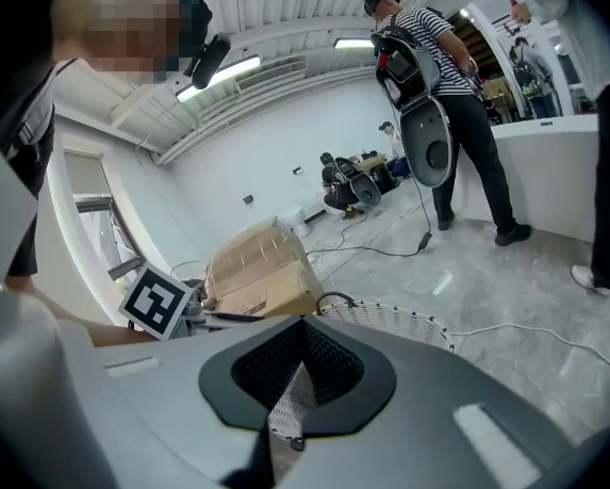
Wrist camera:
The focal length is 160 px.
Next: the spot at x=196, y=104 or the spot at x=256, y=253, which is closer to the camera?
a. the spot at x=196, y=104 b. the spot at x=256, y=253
b
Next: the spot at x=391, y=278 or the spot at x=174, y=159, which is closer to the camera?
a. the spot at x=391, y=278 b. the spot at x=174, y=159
a
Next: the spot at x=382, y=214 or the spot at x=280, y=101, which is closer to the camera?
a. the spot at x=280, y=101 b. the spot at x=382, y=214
b
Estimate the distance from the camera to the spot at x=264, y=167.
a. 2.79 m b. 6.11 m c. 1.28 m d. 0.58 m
a
